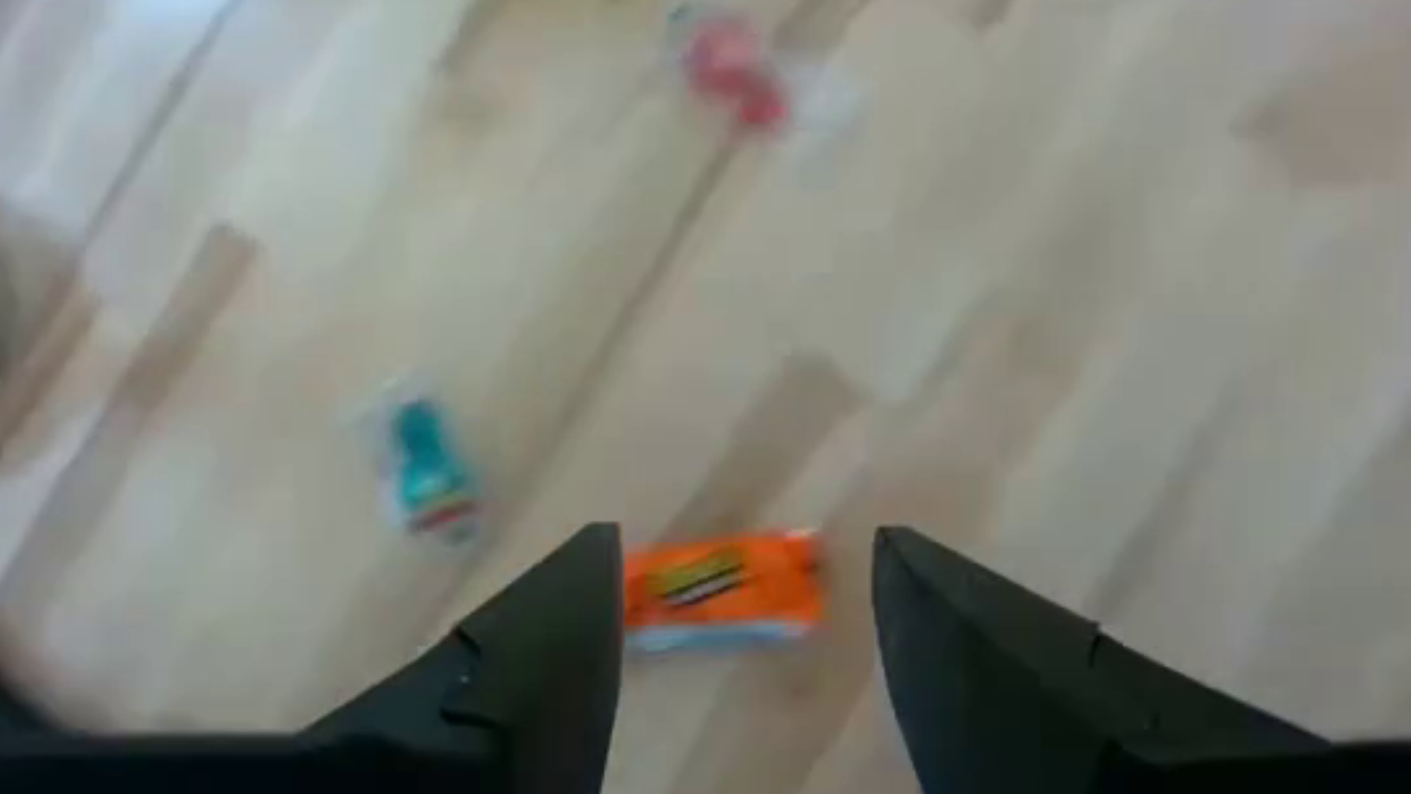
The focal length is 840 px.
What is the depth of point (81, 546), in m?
0.338
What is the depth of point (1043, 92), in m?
0.290
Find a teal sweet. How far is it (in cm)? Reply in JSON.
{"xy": [431, 468], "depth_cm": 31.1}
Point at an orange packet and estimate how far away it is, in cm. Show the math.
Location: (722, 585)
Edge pixels: (718, 537), (728, 641)
Apparent size = √((728 − 718)² + (641 − 537)²) = 104 px
Real size ≈ 3.5 cm
Depth = focal length × real size / apparent size = 840 × 3.5 / 104 = 28.3 cm
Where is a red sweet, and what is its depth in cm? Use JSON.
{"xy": [730, 71], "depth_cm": 30.7}
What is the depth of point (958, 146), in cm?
29.3
